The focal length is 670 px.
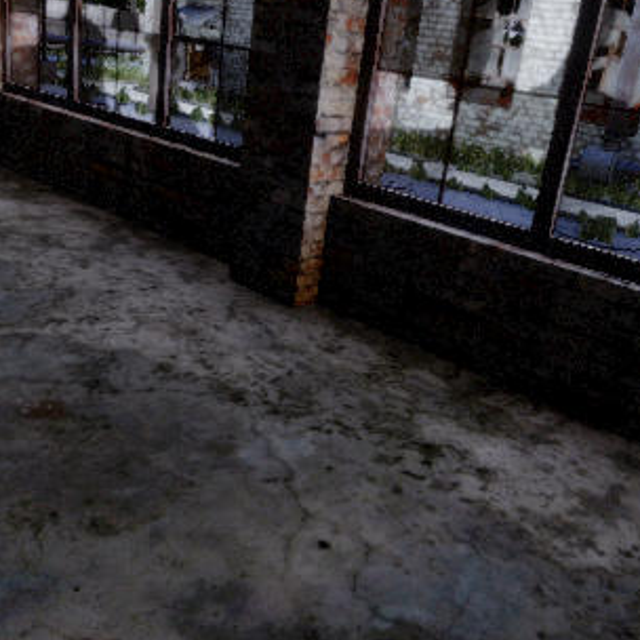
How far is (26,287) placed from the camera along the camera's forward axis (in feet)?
13.0

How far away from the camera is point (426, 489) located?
258 cm

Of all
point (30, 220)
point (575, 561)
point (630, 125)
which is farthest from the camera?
point (630, 125)

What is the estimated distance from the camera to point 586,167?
2027cm

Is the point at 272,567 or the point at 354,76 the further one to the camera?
the point at 354,76

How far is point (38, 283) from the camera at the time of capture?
406 centimetres

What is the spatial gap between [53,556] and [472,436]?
1709 mm

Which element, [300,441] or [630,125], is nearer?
[300,441]

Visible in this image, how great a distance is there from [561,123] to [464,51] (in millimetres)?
43013

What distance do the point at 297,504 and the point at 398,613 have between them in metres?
0.55

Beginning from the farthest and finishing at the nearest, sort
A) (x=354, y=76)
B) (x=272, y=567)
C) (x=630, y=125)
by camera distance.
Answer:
(x=630, y=125) > (x=354, y=76) > (x=272, y=567)

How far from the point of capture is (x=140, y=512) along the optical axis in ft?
7.54

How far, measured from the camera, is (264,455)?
8.77ft

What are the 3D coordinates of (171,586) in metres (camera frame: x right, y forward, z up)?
(-0.41, 2.02, -0.75)

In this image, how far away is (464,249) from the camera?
11.4ft

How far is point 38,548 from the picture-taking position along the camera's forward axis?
2.11 m

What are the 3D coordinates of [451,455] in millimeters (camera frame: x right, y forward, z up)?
(555, 2813, -555)

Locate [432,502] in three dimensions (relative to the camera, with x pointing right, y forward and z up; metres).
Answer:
(0.42, 2.51, -0.66)

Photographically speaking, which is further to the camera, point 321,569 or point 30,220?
point 30,220

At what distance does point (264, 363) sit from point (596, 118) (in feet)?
79.5

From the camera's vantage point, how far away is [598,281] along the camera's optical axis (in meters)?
3.03

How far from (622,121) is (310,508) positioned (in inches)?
814

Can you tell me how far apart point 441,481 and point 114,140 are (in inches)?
160
